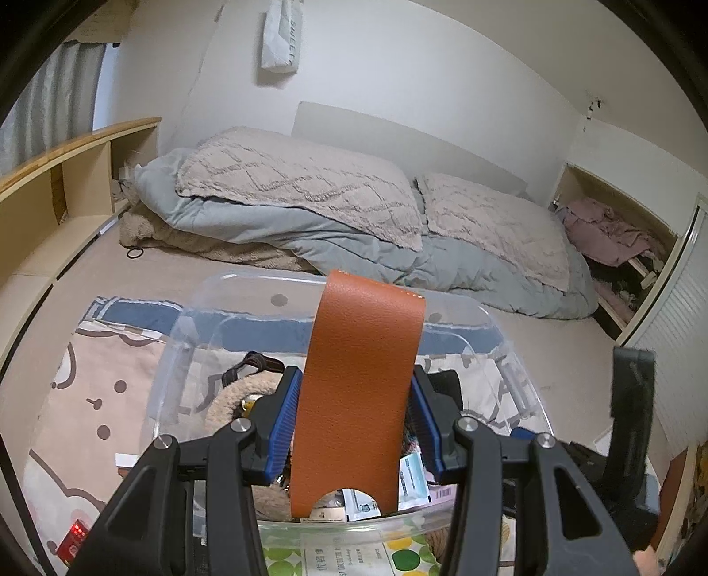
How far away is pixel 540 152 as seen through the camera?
0.98 meters

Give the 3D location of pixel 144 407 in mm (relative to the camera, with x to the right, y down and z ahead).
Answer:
(-310, 155, 297)

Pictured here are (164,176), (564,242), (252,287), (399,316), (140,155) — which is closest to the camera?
(399,316)

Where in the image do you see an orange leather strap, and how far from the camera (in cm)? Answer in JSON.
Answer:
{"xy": [361, 381], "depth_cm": 10.4}

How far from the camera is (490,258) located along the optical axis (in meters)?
0.78

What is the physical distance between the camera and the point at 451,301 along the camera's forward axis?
1.134 ft

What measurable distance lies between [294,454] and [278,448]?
0.089ft

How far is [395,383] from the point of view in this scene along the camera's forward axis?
0.10 metres

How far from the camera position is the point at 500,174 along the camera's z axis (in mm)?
1052

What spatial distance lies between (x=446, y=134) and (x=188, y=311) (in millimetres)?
1140

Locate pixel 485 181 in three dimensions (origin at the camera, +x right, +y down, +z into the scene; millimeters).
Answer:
(625, -568, 1069)

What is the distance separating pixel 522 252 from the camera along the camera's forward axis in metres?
0.81

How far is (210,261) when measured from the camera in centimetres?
61.5

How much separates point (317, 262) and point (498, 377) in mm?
482

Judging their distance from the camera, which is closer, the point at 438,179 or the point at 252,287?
the point at 252,287

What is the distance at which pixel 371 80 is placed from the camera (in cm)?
75.3

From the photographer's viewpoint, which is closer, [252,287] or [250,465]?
[250,465]

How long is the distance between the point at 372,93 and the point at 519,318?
955 mm
